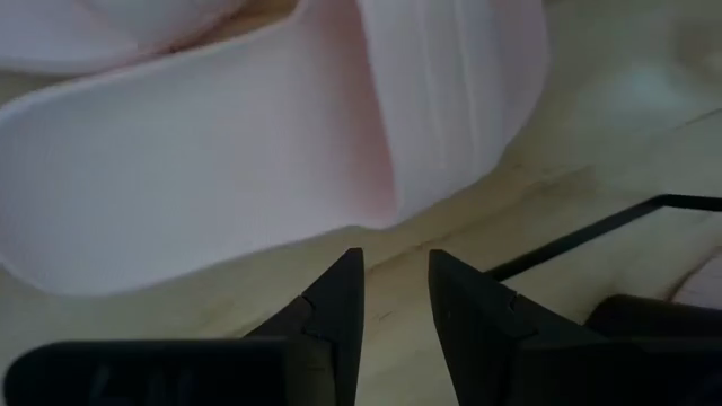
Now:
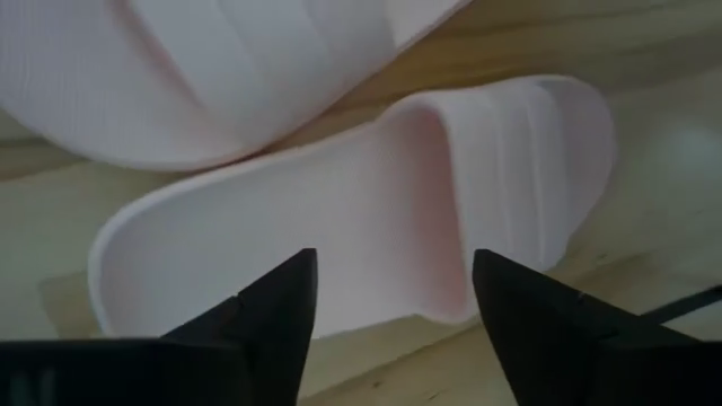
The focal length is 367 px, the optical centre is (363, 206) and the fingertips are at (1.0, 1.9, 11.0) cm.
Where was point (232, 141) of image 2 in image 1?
[127, 40]
